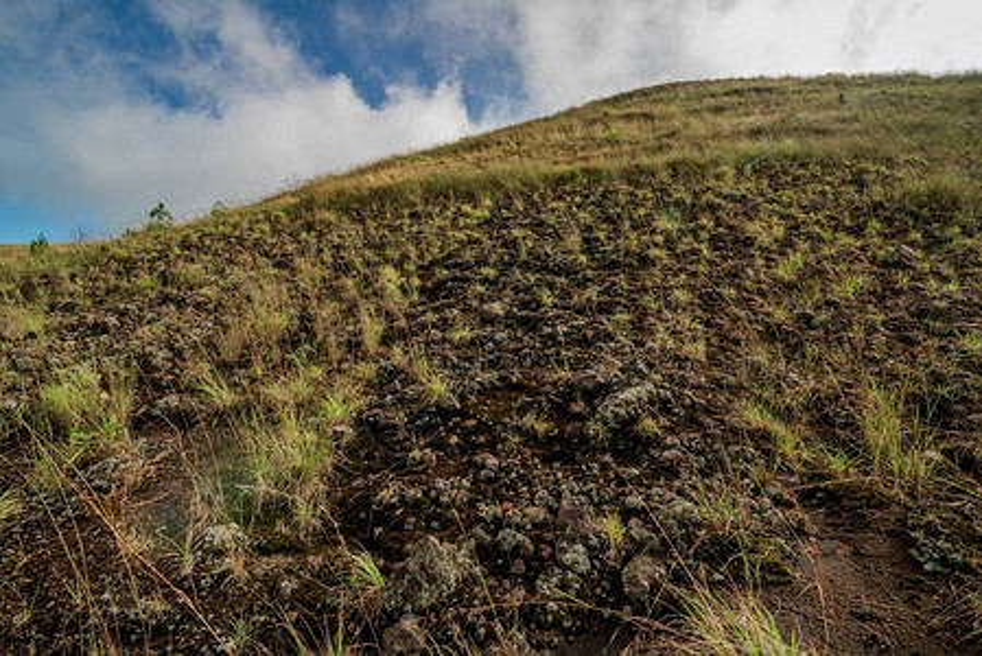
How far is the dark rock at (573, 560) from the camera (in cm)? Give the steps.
Edges: (556, 558), (590, 558)
True size ≈ 13.8 cm
Size in the image = 590 - 556 = 34 px
Focal length ≈ 440 px
Depth = focal length · true size / size in the image = 440 · 13.8 / 34 = 178.6 cm
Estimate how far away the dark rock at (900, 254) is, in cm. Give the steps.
Edges: (886, 257), (918, 257)
True size ≈ 33.7 cm
Size in the image = 918 - 886 = 32 px
Depth = focal length · true size / size in the image = 440 · 33.7 / 32 = 463.4 cm
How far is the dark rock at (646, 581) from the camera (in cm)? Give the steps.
Edges: (643, 553), (643, 603)
True size ≈ 19.0 cm
Size in the image = 603 - 553 = 50 px
Depth = focal length · true size / size in the image = 440 · 19.0 / 50 = 167.2 cm
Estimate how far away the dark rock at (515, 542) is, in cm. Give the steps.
Edges: (496, 536), (534, 551)
True size ≈ 17.3 cm
Size in the image = √((534 - 496)² + (551 - 536)²) = 41 px
Depth = focal length · true size / size in the image = 440 · 17.3 / 41 = 185.7 cm
